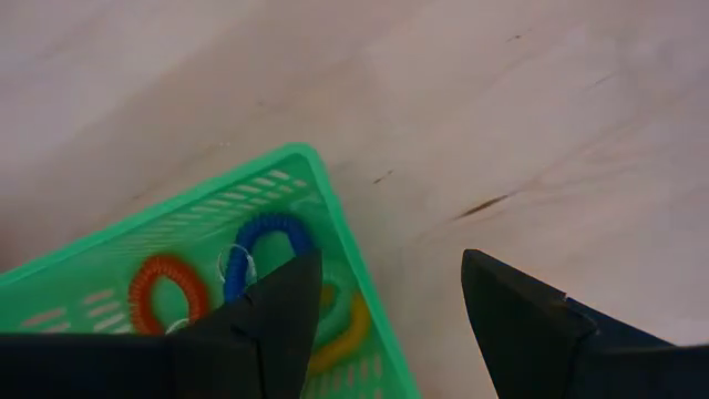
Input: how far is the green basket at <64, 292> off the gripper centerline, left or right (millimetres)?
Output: 146 millimetres to the left
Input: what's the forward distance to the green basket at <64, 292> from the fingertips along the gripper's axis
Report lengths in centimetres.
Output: 4.3 centimetres
